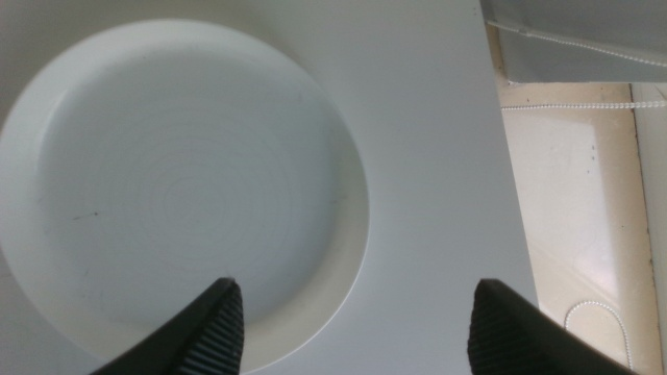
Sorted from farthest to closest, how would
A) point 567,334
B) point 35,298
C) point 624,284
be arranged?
1. point 624,284
2. point 35,298
3. point 567,334

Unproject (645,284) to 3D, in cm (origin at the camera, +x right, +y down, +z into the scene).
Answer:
(61.8, 19.5, 93.8)

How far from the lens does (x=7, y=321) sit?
25.9 cm

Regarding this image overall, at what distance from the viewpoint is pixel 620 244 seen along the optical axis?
0.92 meters

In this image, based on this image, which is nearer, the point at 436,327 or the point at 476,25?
the point at 476,25

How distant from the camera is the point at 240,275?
0.26m

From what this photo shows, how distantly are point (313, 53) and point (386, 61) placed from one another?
3.8 cm

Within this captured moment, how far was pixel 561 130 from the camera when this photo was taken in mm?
896

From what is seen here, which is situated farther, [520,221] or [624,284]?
[624,284]

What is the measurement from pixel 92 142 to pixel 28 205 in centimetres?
4.5

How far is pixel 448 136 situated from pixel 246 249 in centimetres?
12.6

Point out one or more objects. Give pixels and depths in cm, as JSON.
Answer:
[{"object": "white bowl", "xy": [178, 177], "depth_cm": 25.1}]

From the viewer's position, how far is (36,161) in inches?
9.44

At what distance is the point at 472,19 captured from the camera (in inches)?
9.72

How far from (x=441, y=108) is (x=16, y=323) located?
0.26m

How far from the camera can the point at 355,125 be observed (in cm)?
25.2

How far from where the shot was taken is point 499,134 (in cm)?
25.6

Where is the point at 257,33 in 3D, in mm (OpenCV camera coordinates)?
(-39, -78, 241)
